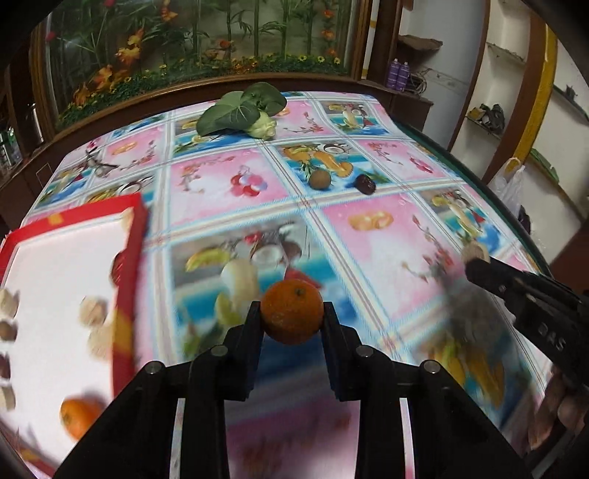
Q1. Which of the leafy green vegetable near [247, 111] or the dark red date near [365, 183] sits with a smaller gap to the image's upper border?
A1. the leafy green vegetable

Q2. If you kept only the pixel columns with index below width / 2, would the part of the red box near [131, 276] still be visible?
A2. yes

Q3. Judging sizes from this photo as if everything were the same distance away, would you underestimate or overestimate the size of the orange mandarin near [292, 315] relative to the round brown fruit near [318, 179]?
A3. overestimate

